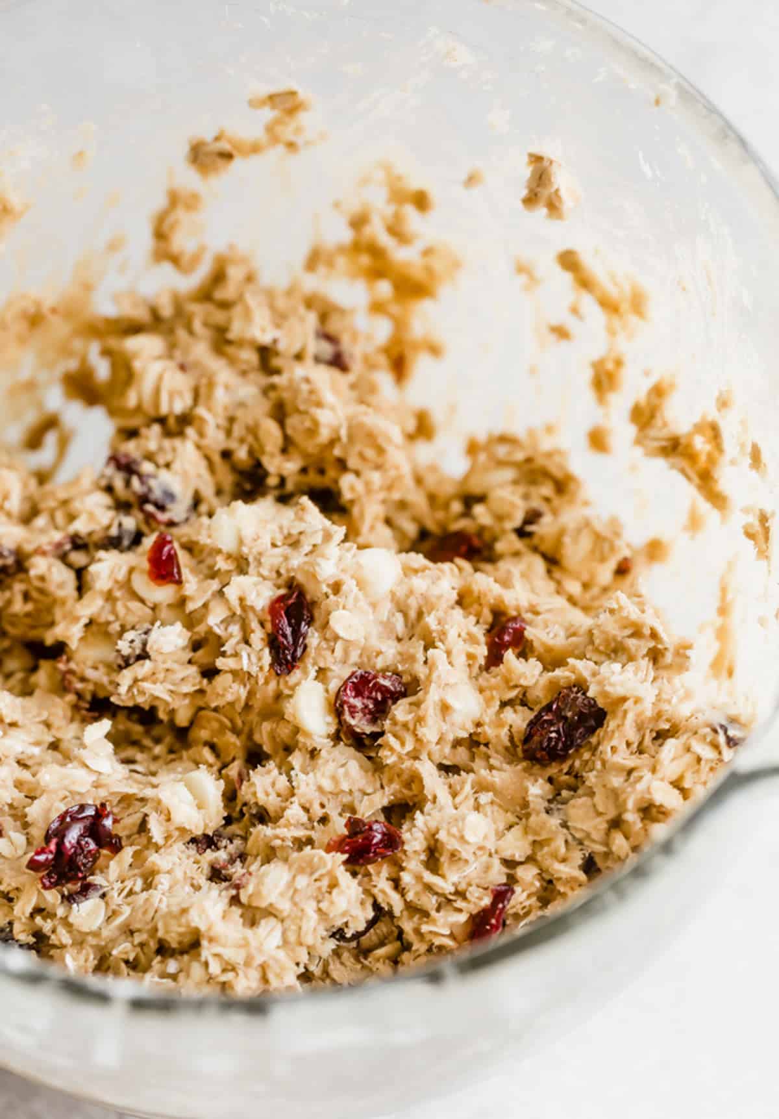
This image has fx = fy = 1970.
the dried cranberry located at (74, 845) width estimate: 0.9 cm
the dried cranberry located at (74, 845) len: 1.5 cm
